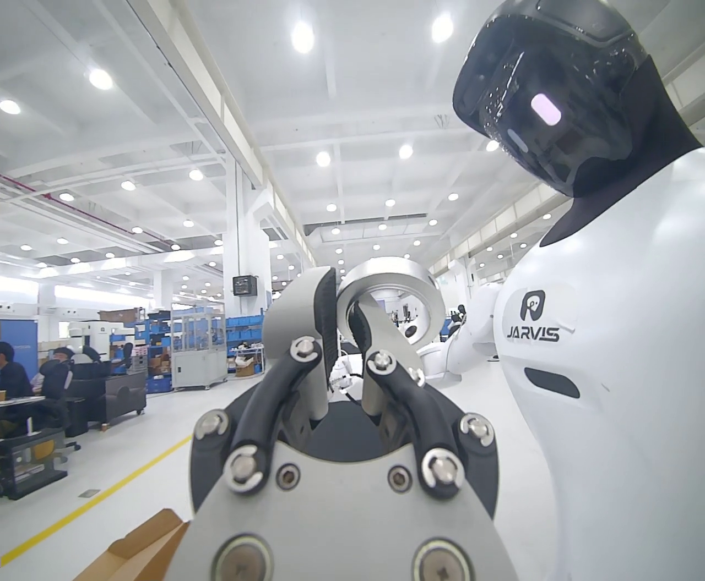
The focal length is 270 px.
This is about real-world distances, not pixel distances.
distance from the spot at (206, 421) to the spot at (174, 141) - 272.8 in.
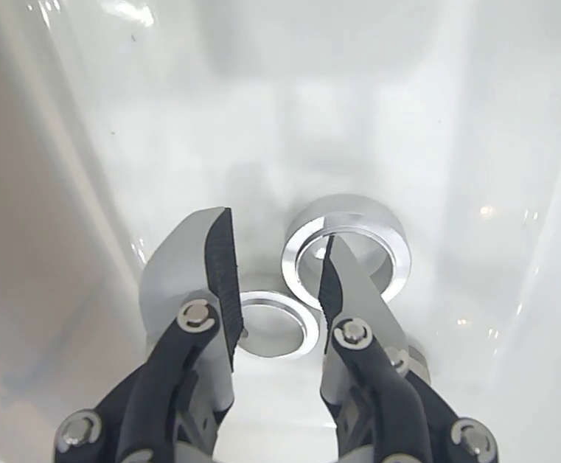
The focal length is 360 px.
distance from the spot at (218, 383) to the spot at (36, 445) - 3.0 in.
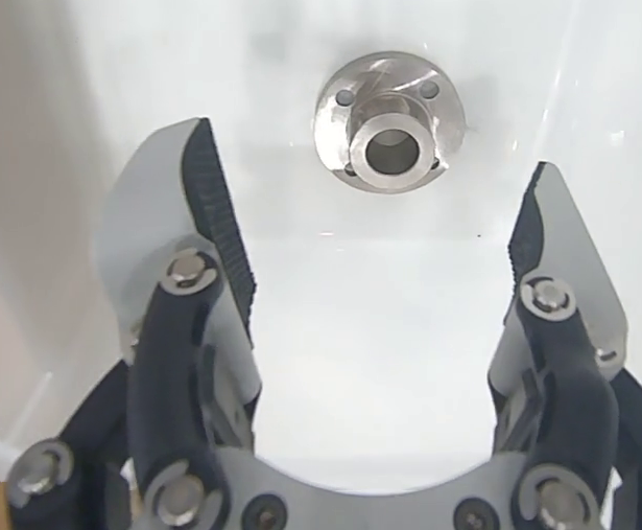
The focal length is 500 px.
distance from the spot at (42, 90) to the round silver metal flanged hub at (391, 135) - 4.5 in.
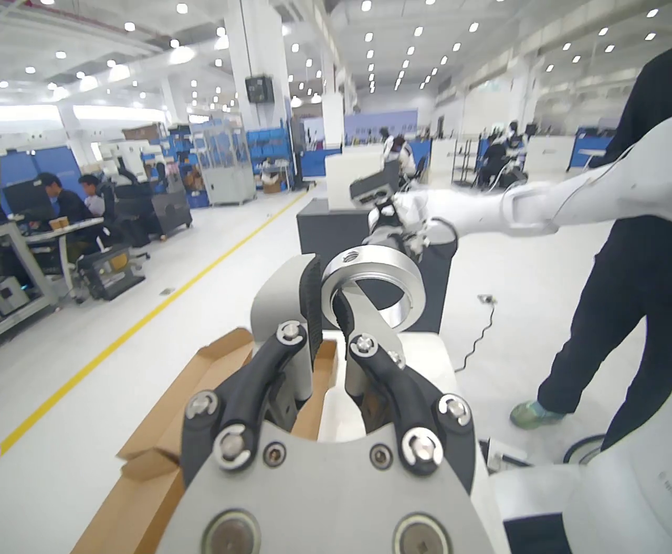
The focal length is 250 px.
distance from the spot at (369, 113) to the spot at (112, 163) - 241.3 in.
